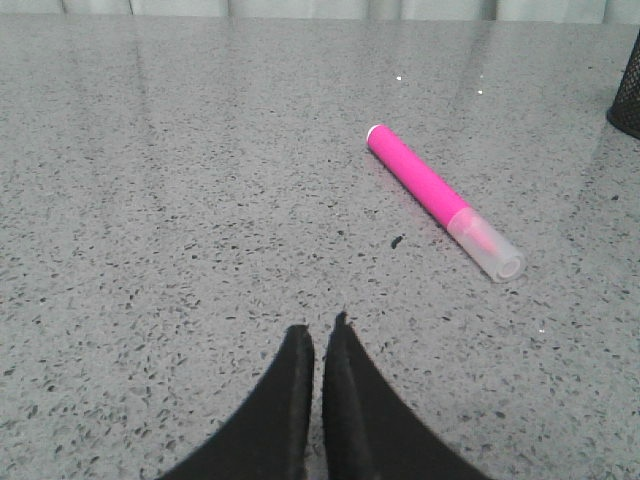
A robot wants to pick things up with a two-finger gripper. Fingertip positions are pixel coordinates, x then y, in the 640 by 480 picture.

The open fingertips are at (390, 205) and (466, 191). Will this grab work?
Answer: Yes

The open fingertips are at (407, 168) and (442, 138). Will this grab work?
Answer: No

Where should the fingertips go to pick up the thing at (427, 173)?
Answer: [[395, 201], [455, 189]]

